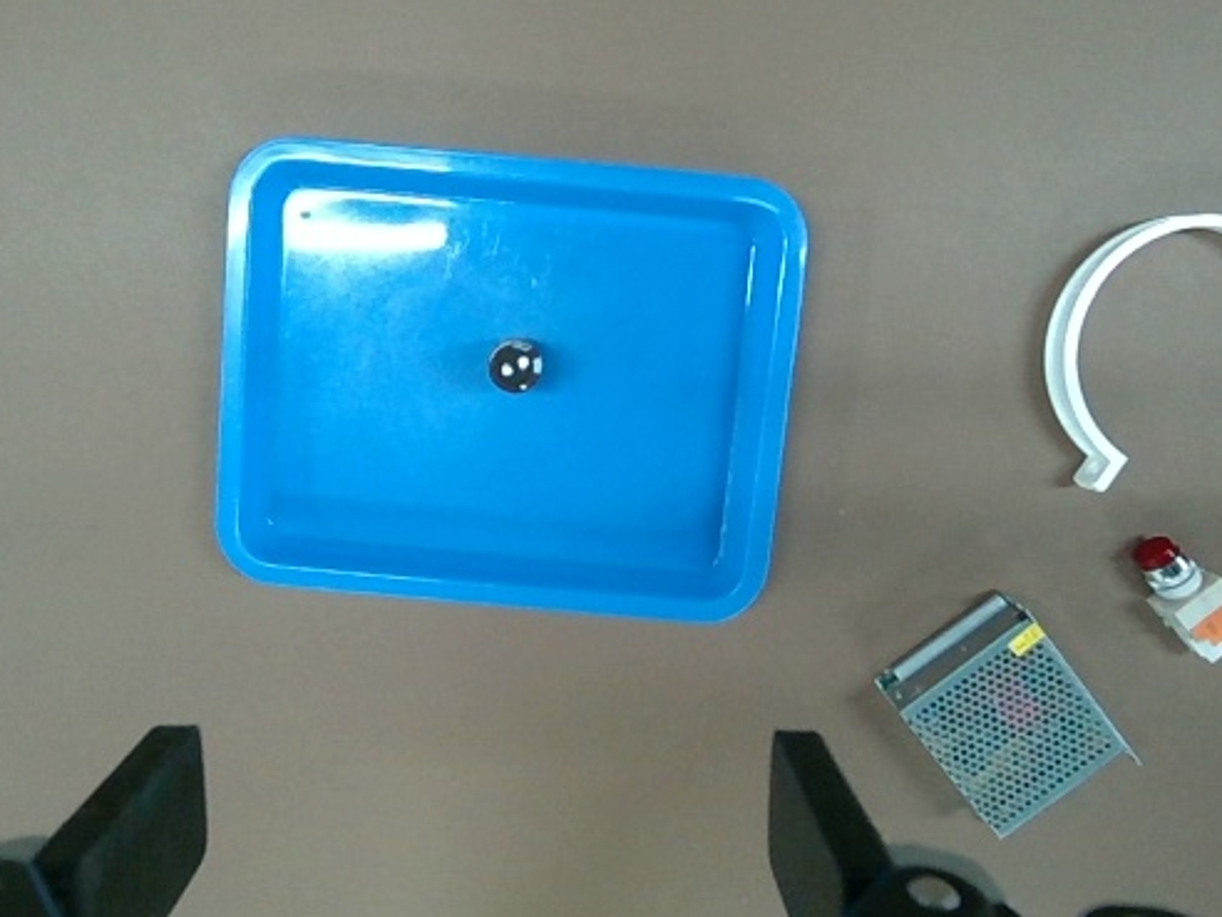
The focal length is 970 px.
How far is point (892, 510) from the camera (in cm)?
60.9
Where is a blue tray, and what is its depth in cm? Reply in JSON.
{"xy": [267, 533], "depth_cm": 59.9}
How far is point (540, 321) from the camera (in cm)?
59.1
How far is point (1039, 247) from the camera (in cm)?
58.6
